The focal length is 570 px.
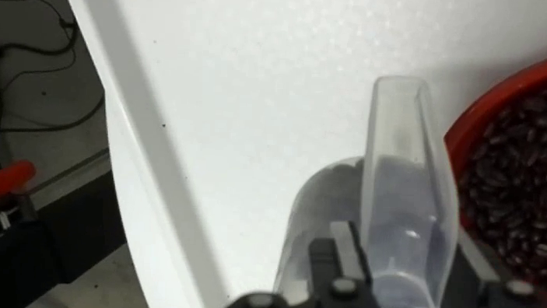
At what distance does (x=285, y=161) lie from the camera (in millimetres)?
362

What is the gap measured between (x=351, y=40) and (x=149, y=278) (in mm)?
244

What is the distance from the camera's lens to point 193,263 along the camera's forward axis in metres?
0.41

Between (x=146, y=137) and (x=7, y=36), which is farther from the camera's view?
(x=7, y=36)

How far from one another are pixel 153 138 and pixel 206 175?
43mm

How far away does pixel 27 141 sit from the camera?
1.37 m

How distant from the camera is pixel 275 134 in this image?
35.9 cm

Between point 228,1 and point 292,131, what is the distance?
0.278ft

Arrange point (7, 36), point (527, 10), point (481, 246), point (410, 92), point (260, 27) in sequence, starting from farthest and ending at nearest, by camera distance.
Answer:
point (7, 36), point (260, 27), point (527, 10), point (410, 92), point (481, 246)

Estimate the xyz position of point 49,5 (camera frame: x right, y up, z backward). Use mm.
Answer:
(-468, 310, -1239)

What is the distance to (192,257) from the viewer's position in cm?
40.5

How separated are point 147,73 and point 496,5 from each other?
8.45 inches

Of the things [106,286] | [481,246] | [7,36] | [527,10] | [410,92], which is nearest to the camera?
[481,246]

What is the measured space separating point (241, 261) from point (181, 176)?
0.07 metres

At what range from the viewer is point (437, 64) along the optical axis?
30.6 centimetres

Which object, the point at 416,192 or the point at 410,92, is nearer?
the point at 416,192

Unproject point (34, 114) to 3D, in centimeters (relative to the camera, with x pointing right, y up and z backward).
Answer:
(-55.4, 8.9, -135.4)

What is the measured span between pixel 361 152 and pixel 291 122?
47 mm

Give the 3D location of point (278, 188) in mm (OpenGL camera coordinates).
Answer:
(3, -23, -371)

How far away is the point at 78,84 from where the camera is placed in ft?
4.20

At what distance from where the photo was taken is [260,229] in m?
0.39

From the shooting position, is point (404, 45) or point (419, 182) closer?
point (419, 182)

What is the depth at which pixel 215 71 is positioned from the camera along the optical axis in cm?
36.0
